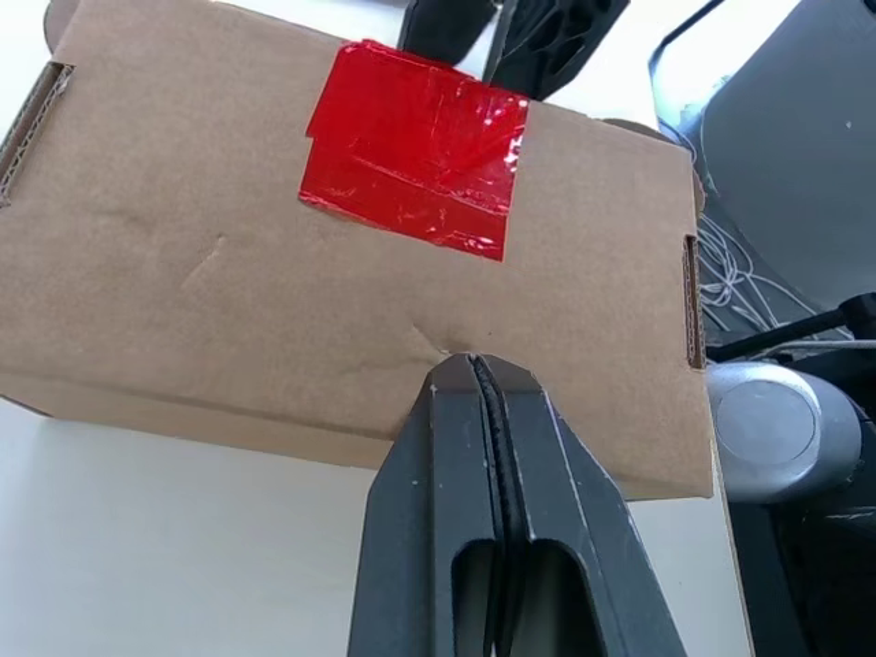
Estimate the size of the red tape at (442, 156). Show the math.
Actual size ≈ 4.9 cm
Opposite edges: (314, 114), (512, 180)
Size in pixels = sqrt((512 - 314)^2 + (180 - 114)^2) = 209 px
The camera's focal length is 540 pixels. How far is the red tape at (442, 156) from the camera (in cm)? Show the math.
Distance from the camera = focal length * actual size / size in pixels = 540 * 4.9 / 209 = 12.7 cm
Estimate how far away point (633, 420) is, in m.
0.12
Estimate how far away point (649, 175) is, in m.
0.14
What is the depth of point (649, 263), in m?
0.13
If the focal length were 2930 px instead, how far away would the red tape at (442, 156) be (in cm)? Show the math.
Distance from the camera = focal length * actual size / size in pixels = 2930 * 4.9 / 209 = 68.7 cm
